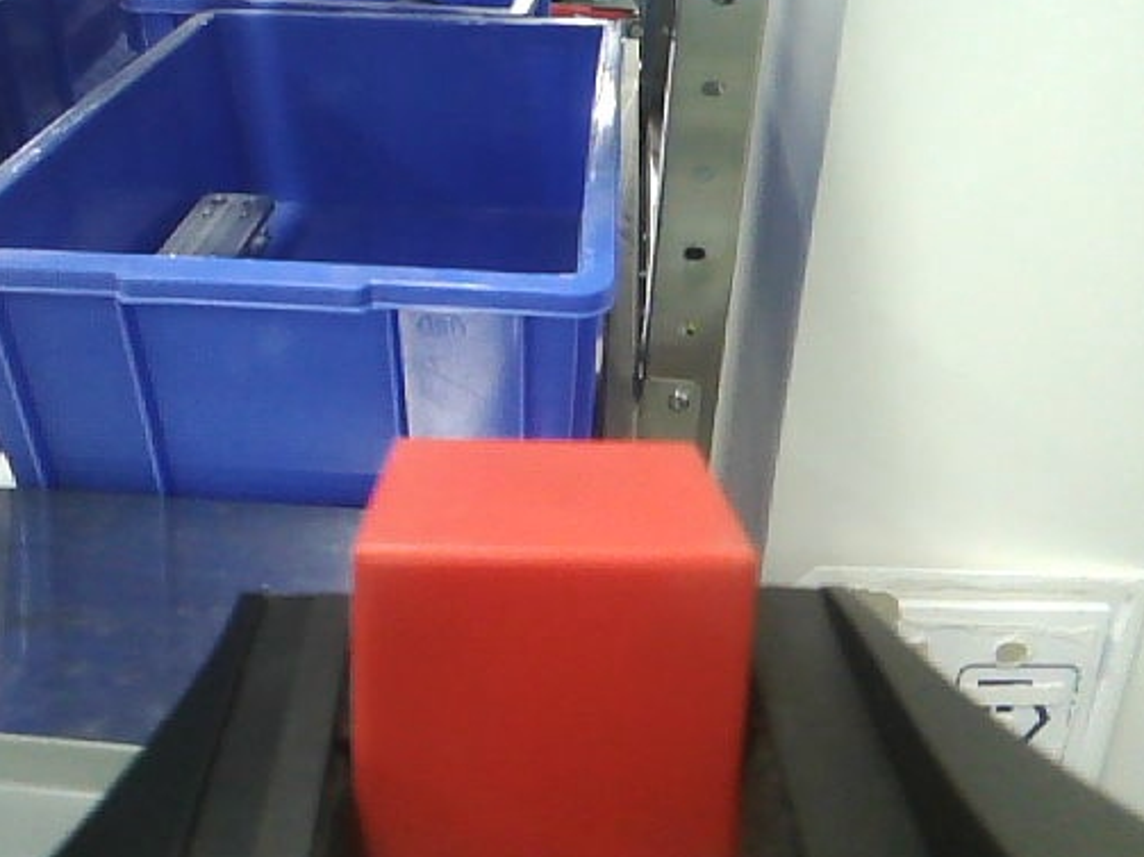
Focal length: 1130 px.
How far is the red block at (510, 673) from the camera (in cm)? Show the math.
Physical span ~ 3.2 cm
Endpoints: (353, 671), (746, 676)
Span in the image = sqrt((746 - 353)**2 + (676 - 671)**2) = 393 px
Depth = focal length * physical span / span in the image = 1130 * 3.2 / 393 = 9.2 cm
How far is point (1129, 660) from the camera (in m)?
0.869
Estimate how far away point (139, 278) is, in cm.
54.4
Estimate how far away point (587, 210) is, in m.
0.608
